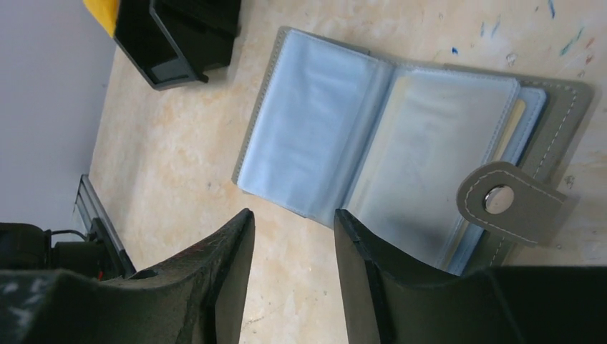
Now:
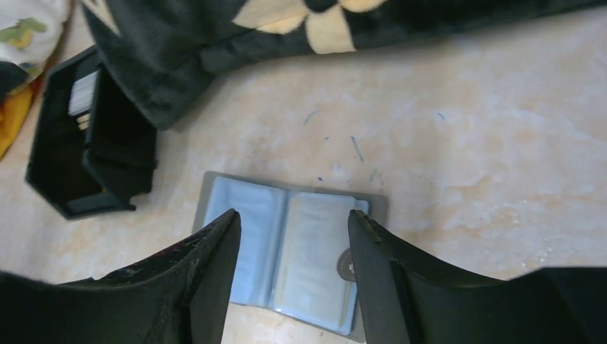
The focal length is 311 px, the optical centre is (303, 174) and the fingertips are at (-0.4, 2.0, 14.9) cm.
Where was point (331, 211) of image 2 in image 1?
[465, 103]
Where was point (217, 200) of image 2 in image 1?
[286, 66]
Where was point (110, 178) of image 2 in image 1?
[182, 38]
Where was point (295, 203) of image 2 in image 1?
[402, 85]
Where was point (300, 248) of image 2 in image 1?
[394, 156]
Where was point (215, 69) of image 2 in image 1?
out of view
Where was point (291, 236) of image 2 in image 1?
[386, 135]
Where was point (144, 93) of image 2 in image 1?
out of view
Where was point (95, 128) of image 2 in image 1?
out of view
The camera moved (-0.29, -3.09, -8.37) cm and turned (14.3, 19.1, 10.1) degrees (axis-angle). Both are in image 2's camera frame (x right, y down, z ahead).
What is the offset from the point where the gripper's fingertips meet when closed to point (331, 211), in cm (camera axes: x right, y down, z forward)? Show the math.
Match in image 1: (465, 103)
Lens distortion: small
Without the rotation = (465, 103) rotated by (-14.3, -19.1, -10.1) degrees = (340, 170)
Disparity in y = 170 - 211 = -41 px
Pixels from centre = 170 - 174 = -4 px
Depth = (focal length * move down - pixels from centre * move ahead) / disparity = (311 * (-3.09) - (-4) * (-8.37)) / (-41) = (-960.99 - 33.48) / (-41) = -994.47 / (-41) = 24.3 cm
Right of the camera = (x - centre x) * depth / focal length = (331 - 303) * 24.3 / 311 = 2.2 cm
Down from the camera = (y - centre y) * depth / focal length = (211 - 174) * 24.3 / 311 = 2.9 cm
From the fingertips = (right, down, depth) - fingertips = (2.2, 2.9, 24.3) - (-0.4, 2.0, 14.9) = (2.6, 0.9, 9.4) cm
If I closed now, would that point be between the fingertips? no
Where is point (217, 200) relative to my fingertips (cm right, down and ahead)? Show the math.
Match in image 1: (286, 66)
Lens distortion: small
Without the rotation = (286, 66) rotated by (-14.3, -19.1, -10.1) degrees = (167, 157)
Disparity in x = 167 - 217 = -50 px
Pixels from centre = 167 - 303 = -136 px
Depth = (focal length * move right - pixels from centre * move ahead) / disparity = (311 * (-0.29) - (-136) * (-8.37)) / (-50) = (-90.19 - 1138.32) / (-50) = -1228.51 / (-50) = 24.6 cm
Right of the camera = (x - centre x) * depth / focal length = (217 - 303) * 24.6 / 311 = -6.8 cm
Down from the camera = (y - centre y) * depth / focal length = (200 - 174) * 24.6 / 311 = 2.1 cm
From the fingertips = (right, down, depth) - fingertips = (-6.8, 2.1, 24.6) - (-0.4, 2.0, 14.9) = (-6.4, 0.1, 9.7) cm
If I closed now, would that point be between the fingertips? no
